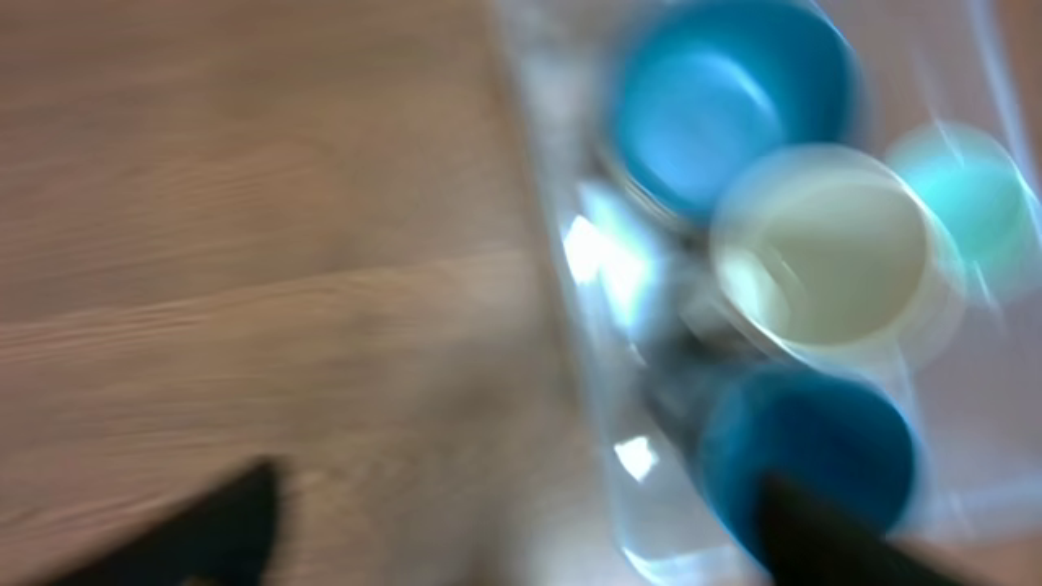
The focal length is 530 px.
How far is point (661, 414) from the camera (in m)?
0.428
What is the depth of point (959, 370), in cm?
42.0
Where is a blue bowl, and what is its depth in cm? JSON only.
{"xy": [736, 83], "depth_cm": 40.8}
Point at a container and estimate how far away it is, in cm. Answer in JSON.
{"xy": [923, 41], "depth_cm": 43.9}
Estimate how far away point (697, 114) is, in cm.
41.1
